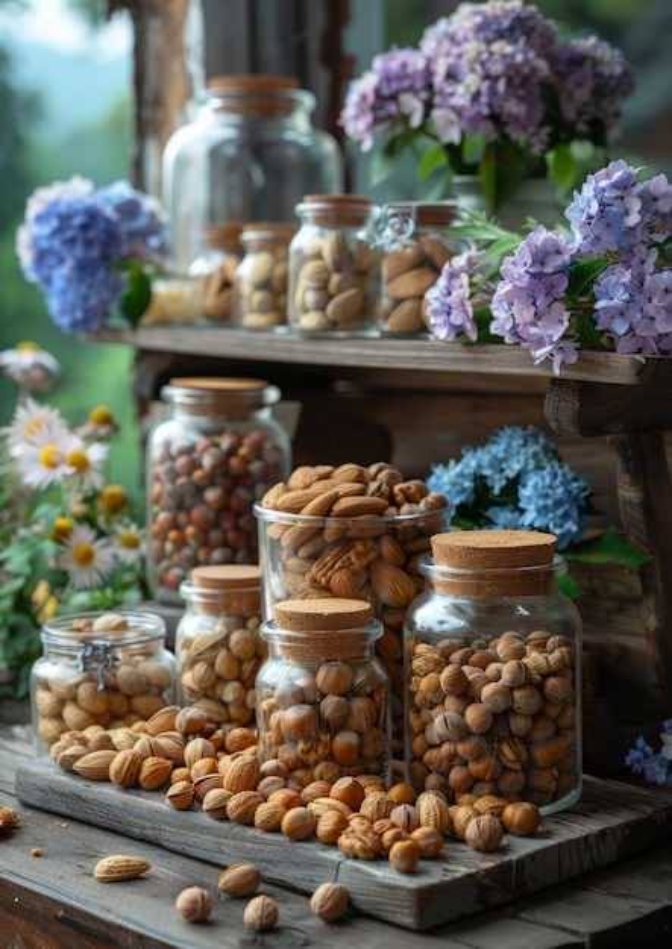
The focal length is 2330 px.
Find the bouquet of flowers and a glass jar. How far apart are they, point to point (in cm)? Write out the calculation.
Bouquet of flowers: at (527, 496), depth ≈ 161.4 cm
Glass jar: at (355, 555), depth ≈ 153.9 cm
Difference across the image ≈ 12.6 cm
Depth difference = 161.4 − 153.9 = 7.5 cm
Distance = √(difference across the image² + depth difference²) = √(12.6² + 7.5²) = 14.7 cm
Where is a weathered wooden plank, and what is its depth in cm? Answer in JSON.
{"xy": [387, 352], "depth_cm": 165.7}
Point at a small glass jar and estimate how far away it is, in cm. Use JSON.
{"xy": [493, 670], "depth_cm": 144.2}
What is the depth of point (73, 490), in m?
1.90
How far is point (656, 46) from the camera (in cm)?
211.6
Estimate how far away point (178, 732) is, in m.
1.57
